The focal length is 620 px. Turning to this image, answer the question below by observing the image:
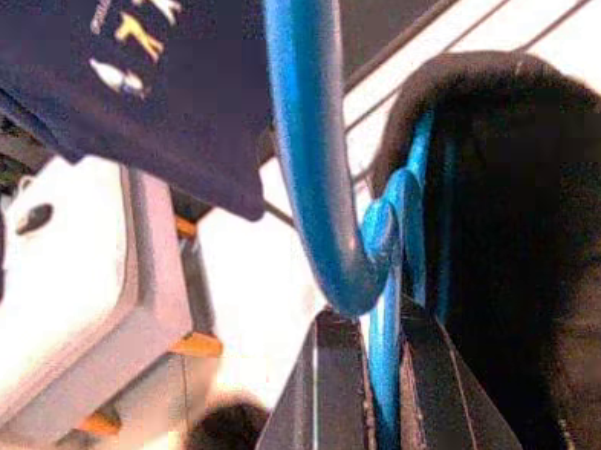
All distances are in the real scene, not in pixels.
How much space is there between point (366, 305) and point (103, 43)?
2.245 feet

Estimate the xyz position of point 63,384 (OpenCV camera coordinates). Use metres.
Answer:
(-0.390, 0.263, 1.034)

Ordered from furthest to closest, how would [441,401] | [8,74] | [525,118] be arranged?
[8,74]
[525,118]
[441,401]

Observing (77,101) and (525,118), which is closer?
(525,118)

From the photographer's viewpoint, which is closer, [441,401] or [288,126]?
[288,126]

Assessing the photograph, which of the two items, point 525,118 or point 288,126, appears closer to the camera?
point 288,126

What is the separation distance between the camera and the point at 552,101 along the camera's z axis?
117 millimetres

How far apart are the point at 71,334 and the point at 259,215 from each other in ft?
1.259

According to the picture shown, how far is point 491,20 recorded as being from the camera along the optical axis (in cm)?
110.6

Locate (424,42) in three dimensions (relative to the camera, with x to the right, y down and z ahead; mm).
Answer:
(237, -351, 1196)

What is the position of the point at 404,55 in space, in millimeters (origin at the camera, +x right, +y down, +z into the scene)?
(202, -330, 1216)

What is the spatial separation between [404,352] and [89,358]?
39.96 inches

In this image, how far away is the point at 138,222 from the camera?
1117mm

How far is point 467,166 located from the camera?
4.85 inches

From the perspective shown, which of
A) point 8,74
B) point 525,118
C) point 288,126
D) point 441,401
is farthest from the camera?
point 8,74

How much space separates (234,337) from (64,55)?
26.69 inches

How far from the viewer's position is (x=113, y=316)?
96.2 cm

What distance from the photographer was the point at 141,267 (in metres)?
1.051

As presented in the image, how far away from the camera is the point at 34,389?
39.81 inches

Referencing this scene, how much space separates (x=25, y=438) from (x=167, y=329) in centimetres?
32.8

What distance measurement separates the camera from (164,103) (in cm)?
73.0

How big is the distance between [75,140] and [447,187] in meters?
0.622

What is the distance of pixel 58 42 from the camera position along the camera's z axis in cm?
64.6
